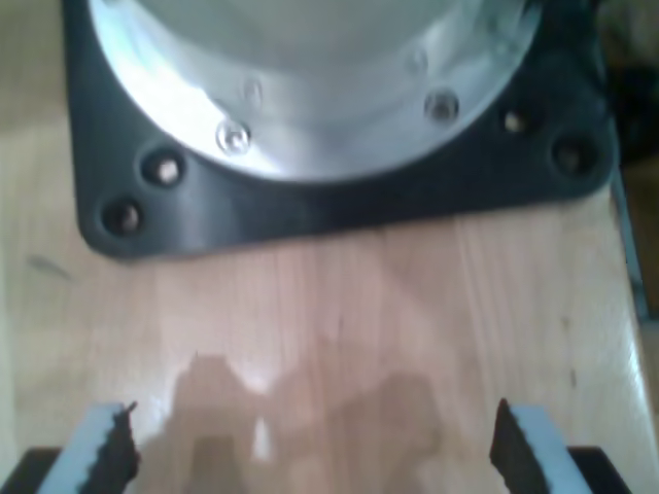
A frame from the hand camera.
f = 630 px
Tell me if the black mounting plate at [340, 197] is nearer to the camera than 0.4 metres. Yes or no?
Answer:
yes
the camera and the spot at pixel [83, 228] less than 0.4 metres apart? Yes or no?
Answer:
yes
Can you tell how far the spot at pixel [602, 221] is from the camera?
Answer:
approx. 0.172 metres
